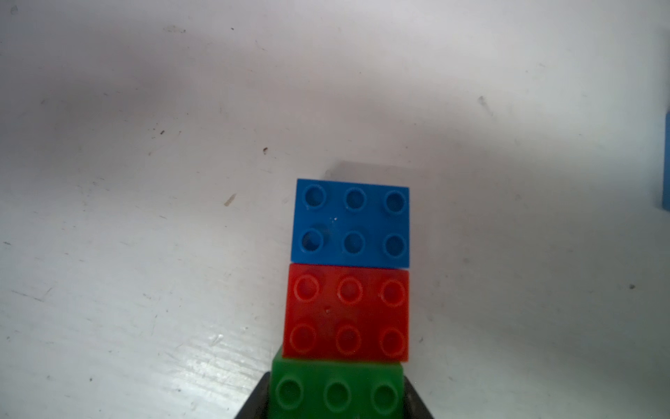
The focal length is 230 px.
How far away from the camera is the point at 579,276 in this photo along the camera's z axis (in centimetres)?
12.8

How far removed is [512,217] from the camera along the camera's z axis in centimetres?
12.7

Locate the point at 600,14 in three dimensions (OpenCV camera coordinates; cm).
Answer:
(15.1, -10.3, 13.3)

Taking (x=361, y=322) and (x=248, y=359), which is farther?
(x=248, y=359)

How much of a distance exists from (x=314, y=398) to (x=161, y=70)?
0.15 meters

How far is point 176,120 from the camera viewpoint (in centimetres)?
11.7

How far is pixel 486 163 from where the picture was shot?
127 millimetres

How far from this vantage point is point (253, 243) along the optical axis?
118 mm

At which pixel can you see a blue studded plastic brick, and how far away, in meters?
[351, 222], 0.083 meters

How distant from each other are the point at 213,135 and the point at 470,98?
13.7cm

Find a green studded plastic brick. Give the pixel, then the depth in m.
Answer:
(337, 397), 0.071 m

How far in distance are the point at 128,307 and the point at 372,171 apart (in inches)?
5.33

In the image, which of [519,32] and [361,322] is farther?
[519,32]

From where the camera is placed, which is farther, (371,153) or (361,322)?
(371,153)

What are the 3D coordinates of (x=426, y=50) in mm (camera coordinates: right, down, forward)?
(49, -80, 127)

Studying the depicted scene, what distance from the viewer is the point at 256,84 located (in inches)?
4.75

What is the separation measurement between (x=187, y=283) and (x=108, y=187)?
0.190ft

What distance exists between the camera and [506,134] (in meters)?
0.13

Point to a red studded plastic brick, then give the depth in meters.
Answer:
(348, 313), 0.077 meters

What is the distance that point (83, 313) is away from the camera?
0.11m
